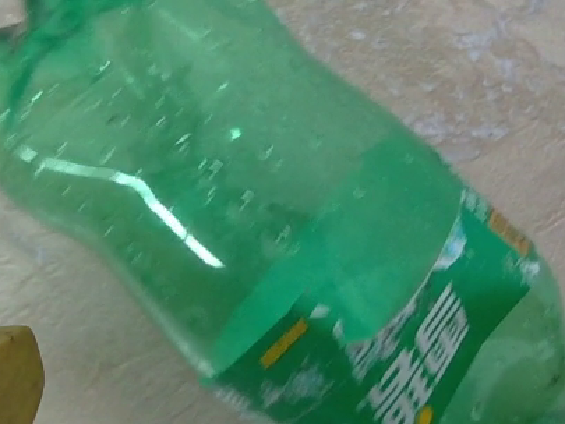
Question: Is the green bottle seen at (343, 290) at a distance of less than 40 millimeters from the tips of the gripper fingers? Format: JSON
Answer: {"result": true}

